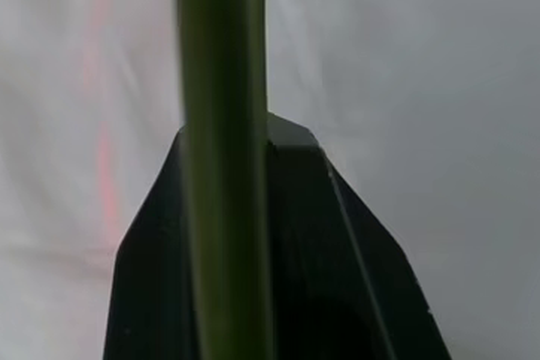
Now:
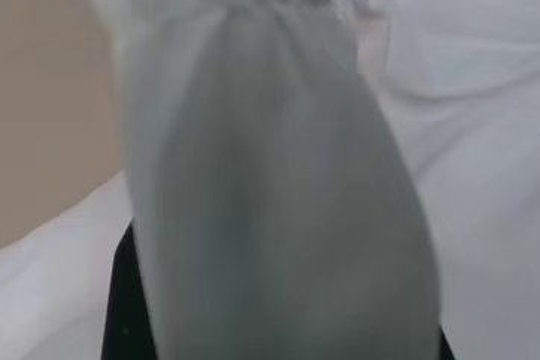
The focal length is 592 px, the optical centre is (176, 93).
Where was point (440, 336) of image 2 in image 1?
on the gripper
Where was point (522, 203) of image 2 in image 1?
out of view
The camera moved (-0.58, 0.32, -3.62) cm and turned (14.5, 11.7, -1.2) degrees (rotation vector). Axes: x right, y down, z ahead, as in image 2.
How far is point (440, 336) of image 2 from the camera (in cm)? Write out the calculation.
Same point in image 1: it moves with the camera, so can't triangulate
Depth by eye: about 6.8 cm
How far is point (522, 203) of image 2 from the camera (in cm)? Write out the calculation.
Same point in image 1: out of view, so can't triangulate
Depth by eye: about 19.7 cm
